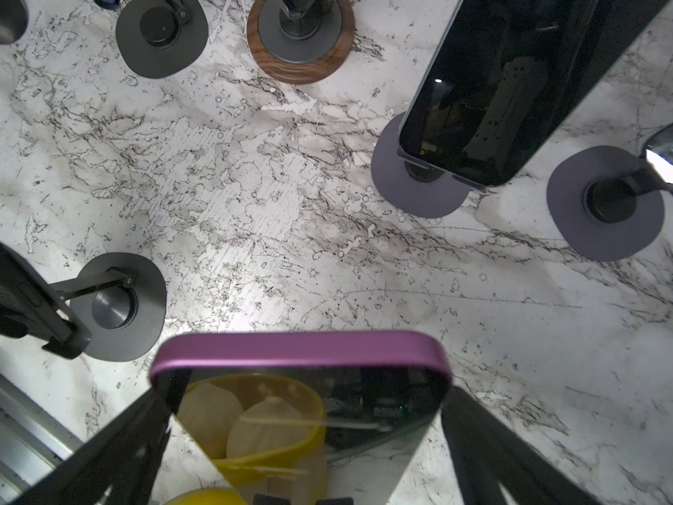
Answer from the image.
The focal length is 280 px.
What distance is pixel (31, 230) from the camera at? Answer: Approximately 221 mm.
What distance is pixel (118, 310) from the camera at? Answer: Approximately 213 mm.
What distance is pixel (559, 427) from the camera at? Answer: Approximately 227 mm.
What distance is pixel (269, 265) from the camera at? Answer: Approximately 228 mm.
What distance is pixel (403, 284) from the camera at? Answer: Approximately 231 mm.
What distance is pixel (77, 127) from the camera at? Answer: Approximately 230 mm.
